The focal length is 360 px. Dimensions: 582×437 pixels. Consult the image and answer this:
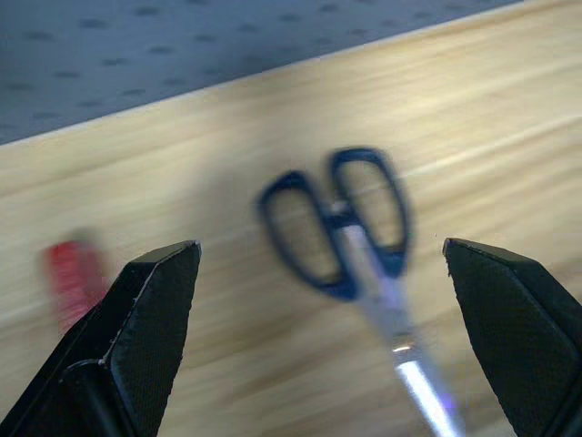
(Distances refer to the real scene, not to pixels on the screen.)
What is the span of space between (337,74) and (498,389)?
0.206 metres

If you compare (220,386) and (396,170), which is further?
(396,170)

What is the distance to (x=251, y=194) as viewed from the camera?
0.667ft

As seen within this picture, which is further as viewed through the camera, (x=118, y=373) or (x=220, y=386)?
(x=220, y=386)

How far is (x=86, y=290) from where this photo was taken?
0.174 meters

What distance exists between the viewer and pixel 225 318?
179 mm

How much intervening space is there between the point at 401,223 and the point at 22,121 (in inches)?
8.95

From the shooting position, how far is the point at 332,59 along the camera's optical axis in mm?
238

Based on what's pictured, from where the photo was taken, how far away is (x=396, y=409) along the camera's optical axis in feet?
0.549

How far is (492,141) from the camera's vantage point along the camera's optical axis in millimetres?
219

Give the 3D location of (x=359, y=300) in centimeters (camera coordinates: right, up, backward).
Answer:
(3.6, -4.1, -18.4)

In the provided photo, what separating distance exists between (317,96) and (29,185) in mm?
178

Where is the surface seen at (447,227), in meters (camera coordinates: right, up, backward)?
(0.088, -0.004, -0.199)

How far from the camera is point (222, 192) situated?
7.98 inches

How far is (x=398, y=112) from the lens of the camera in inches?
8.84

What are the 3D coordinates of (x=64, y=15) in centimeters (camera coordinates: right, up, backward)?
(-10.4, 9.5, -16.3)

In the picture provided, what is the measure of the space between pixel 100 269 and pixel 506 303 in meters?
0.180

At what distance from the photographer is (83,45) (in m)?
0.179

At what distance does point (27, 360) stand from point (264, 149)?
160 mm

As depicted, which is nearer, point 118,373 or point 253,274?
point 118,373

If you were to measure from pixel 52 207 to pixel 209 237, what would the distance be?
0.090 meters

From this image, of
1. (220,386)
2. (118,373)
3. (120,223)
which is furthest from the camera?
(120,223)

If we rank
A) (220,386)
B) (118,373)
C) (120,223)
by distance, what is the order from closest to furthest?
(118,373) → (220,386) → (120,223)
